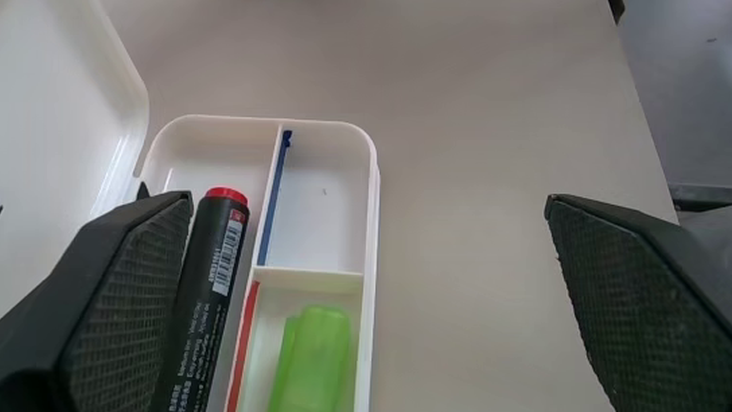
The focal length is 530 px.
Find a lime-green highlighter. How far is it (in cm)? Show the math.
Location: (300, 383)
Endpoints: (272, 394), (336, 408)
Apparent size = sqrt((336 - 272)^2 + (408 - 394)^2) = 66 px
Physical size ≈ 1.9 cm
Depth = focal length * physical size / apparent size = 530 * 1.9 / 66 = 15.3 cm
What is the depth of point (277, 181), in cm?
20.5
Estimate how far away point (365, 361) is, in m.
0.169
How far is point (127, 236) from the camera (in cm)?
7.3
